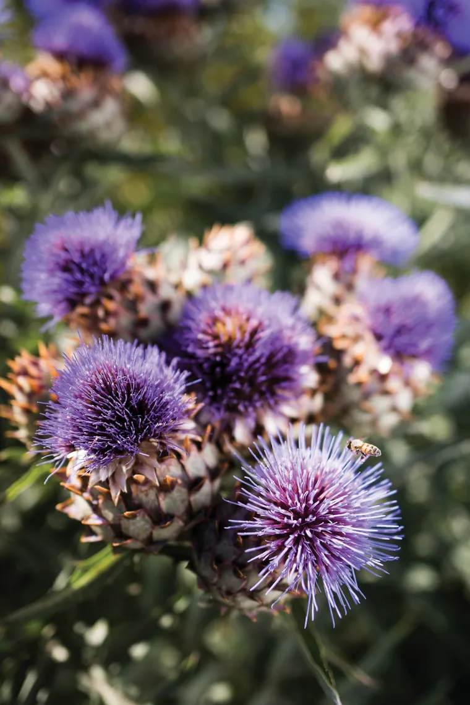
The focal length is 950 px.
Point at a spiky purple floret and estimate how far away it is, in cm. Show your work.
Pixel: (318, 517)
Edges: (274, 439), (358, 600)
Apparent span = sqrt((358 - 274)^2 + (600 - 439)^2) = 182 px
Real span: about 6.7 cm
Depth = focal length * real span / apparent span = 950 * 6.7 / 182 = 35.0 cm
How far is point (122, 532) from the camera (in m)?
0.370
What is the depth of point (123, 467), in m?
0.354
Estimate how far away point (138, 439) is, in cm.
35.4
